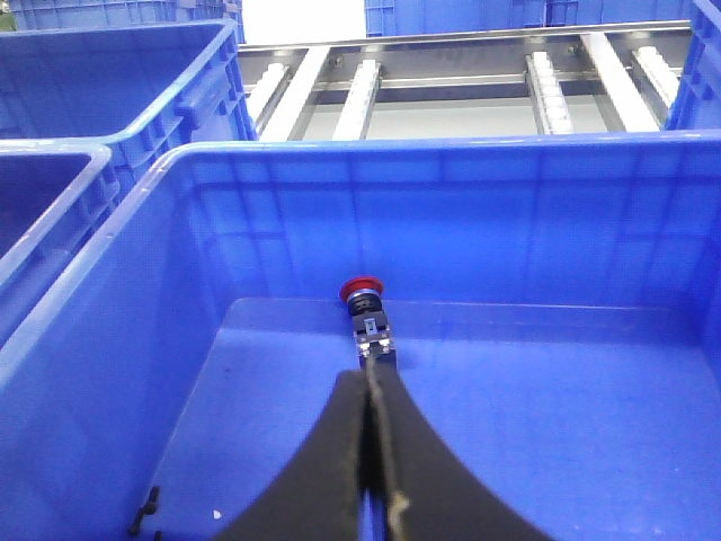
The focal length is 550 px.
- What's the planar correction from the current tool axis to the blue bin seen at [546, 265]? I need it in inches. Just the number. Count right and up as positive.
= (5.9, -3.8)
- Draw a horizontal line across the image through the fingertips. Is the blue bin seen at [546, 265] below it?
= no
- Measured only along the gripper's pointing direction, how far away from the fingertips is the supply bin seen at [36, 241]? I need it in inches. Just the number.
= 9.4
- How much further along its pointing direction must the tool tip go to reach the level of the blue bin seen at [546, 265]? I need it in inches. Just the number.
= 13.0
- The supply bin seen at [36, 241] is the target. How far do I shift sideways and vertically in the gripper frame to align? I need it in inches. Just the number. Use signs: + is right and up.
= (-8.3, -1.8)
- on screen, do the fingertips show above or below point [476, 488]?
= above
